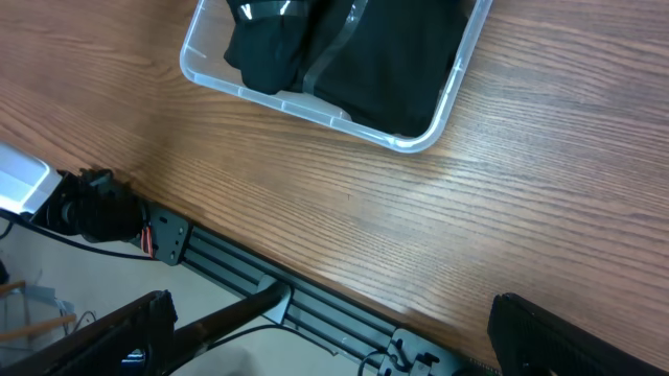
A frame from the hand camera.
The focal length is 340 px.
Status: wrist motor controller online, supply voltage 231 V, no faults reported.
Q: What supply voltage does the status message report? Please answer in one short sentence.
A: The reported supply voltage is 231 V.
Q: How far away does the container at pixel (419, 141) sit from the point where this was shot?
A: 10.5 inches.
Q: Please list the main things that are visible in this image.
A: Wooden tabletop, translucent bin, black fabric, dark metal rail, cables, gripper fingers
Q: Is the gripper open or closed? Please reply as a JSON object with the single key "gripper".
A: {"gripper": "open"}
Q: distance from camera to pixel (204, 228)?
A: 18.9 inches.
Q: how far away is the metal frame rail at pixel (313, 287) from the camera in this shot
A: 16.3 inches.
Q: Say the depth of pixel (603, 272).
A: 13.1 inches.
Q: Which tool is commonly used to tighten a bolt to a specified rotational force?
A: A torque wrench
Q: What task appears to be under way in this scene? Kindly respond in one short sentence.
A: The gripper may be about to handle the black fabric, although no specific task is clearly shown.
